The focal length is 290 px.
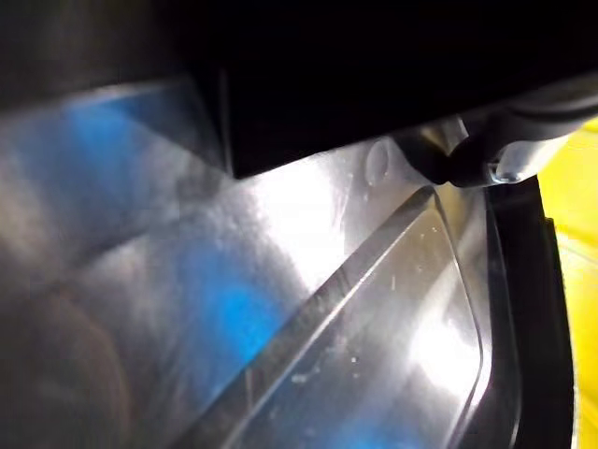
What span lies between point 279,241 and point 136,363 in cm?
5.5

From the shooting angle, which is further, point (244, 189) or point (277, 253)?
point (277, 253)

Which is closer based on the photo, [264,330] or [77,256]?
[77,256]

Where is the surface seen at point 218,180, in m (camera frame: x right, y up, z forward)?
(-0.021, 0.014, 0.068)

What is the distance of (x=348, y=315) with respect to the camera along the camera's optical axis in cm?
11.4

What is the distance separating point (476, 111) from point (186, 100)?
0.062 m

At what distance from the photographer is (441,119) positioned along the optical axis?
61 millimetres

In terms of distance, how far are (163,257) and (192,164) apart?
21 millimetres

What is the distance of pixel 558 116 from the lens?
117mm

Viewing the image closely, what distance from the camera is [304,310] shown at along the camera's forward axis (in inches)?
3.88

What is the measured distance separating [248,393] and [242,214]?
1.71 inches

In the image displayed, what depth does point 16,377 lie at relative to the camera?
42 millimetres

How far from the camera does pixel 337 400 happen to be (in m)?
0.092

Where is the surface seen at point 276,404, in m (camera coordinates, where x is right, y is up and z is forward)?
(-0.008, -0.041, 0.074)

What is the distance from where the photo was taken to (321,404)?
8.6 cm

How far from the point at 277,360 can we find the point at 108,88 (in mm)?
71

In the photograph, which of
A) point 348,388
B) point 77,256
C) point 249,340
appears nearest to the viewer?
point 77,256

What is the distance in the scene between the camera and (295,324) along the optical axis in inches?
3.52

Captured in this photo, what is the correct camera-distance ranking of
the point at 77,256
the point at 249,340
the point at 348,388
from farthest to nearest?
1. the point at 348,388
2. the point at 249,340
3. the point at 77,256

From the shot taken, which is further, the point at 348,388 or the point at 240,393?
the point at 348,388

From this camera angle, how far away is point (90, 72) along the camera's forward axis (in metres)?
0.051

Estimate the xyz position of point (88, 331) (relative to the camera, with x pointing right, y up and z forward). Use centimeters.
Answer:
(-3.7, -1.5, 4.9)
